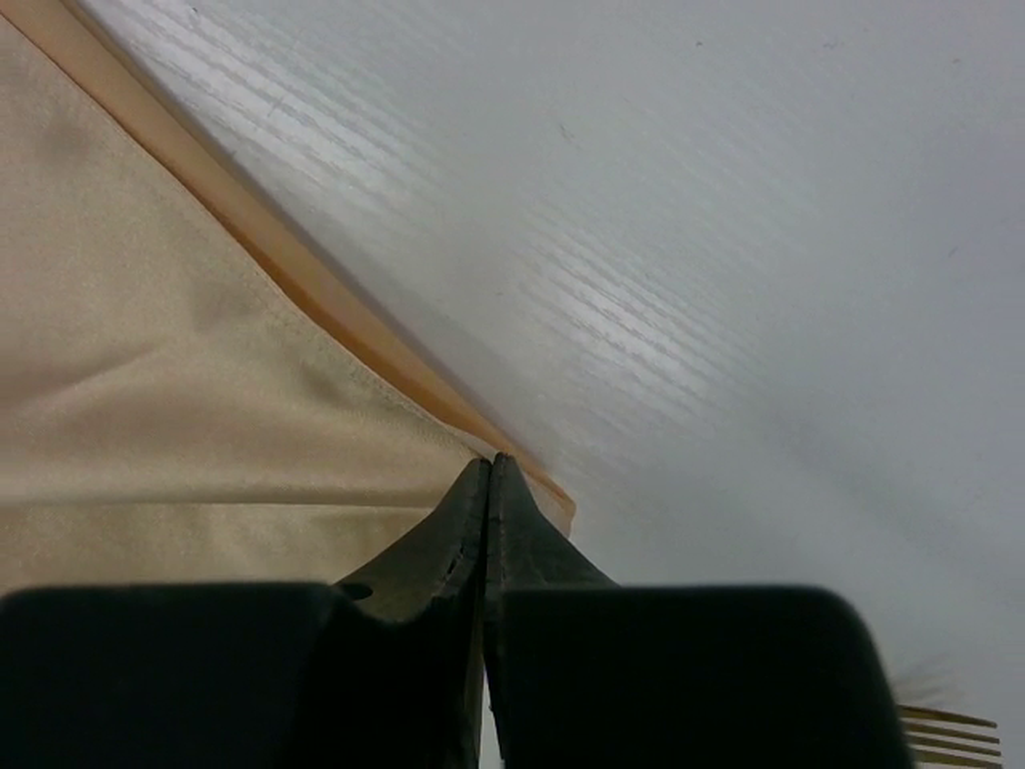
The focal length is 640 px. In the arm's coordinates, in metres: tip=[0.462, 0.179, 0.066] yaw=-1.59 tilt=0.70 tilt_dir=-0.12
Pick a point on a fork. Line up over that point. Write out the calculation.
Fork: at (948, 734)
Going straight down, the gripper lands at: (488, 433)
Offset right in the picture ≈ 0.159 m
Offset up in the picture ≈ -0.116 m
Picture right, in the arm's axes = (cos(yaw), sin(yaw)) = (cos(-1.59), sin(-1.59)) = (-0.019, -1.000)
Picture up, in the arm's axes = (-sin(yaw), cos(yaw)) = (1.000, -0.019)
Move = offset right × picture right + offset up × picture up = 0.159 × (-0.019, -1.000) + (-0.116) × (1.000, -0.019) = (-0.119, -0.157) m
New position = tip + move = (0.462, 0.179) + (-0.119, -0.157) = (0.343, 0.022) m
Distance to move = √((-0.119)² + (-0.157)²) = 0.197 m
Lined up already (within 0.02 m)? 0.197 ≥ 0.02, so no
